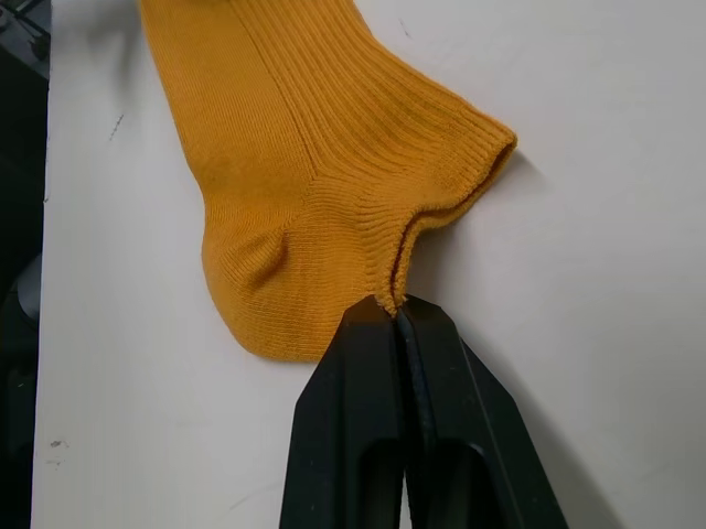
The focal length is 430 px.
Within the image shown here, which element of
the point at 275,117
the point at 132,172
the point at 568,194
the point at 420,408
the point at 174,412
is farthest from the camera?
the point at 132,172

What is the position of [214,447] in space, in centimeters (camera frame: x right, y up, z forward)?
(-3.6, -4.8, 11.2)

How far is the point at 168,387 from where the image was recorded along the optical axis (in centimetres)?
12.5

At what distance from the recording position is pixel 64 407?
141 mm

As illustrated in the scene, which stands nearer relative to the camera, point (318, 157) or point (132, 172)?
point (318, 157)

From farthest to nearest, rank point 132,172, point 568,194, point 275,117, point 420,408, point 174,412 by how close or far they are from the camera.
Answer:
point 132,172 > point 275,117 > point 174,412 > point 568,194 > point 420,408

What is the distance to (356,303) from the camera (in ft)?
0.317

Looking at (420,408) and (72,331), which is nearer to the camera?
(420,408)

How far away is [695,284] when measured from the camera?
84 mm

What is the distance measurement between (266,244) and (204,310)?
28 millimetres

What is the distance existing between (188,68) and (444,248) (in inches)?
5.43

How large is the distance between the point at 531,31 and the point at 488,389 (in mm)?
104

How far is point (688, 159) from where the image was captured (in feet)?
0.305

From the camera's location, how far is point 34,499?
131 mm

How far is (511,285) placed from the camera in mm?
96

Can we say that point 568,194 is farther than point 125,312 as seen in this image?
No

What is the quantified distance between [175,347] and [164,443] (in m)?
0.027

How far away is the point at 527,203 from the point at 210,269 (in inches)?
3.53

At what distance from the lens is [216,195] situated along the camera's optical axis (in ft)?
0.471

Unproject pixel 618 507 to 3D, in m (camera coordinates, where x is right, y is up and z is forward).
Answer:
(0.048, -0.044, 0.076)

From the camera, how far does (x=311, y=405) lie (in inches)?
2.58

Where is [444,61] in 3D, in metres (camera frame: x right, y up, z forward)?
(0.027, 0.058, 0.123)
